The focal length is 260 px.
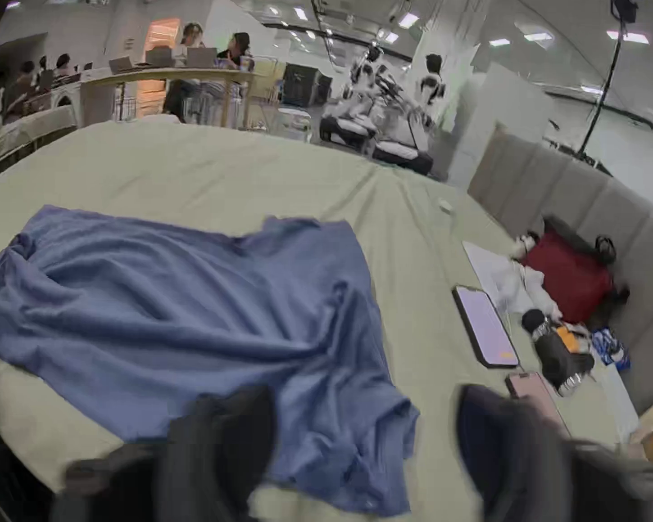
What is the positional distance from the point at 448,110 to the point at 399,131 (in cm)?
80.4

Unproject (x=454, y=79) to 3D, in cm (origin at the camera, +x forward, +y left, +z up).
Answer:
(265.1, -162.8, 254.1)

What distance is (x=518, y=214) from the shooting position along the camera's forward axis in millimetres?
694

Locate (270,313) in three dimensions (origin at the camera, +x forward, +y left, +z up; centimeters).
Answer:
(27.2, 6.2, -5.7)

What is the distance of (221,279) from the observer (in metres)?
0.28

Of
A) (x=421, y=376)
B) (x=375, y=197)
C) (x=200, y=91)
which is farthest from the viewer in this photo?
(x=200, y=91)

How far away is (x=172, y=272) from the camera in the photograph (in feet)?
0.92

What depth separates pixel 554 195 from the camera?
1.773 ft

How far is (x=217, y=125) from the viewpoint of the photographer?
240.2 centimetres

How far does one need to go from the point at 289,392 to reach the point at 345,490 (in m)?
0.10

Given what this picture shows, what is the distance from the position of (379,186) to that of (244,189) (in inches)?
15.95

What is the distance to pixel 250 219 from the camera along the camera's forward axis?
429 mm

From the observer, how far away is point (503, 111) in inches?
85.22

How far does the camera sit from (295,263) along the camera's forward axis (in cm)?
34.5

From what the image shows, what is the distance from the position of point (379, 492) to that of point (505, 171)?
3.461 feet

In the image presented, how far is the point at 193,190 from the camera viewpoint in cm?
47.4

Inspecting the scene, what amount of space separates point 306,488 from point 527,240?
0.71 m

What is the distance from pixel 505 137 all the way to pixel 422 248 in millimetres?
787

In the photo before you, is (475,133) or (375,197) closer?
(375,197)

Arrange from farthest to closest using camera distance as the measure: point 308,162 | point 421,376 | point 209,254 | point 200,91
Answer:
point 200,91 > point 308,162 > point 209,254 > point 421,376

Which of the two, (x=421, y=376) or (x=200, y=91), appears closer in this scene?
(x=421, y=376)

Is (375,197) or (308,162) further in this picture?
(308,162)

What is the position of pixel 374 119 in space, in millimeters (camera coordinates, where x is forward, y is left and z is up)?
(3522, -658, 2178)
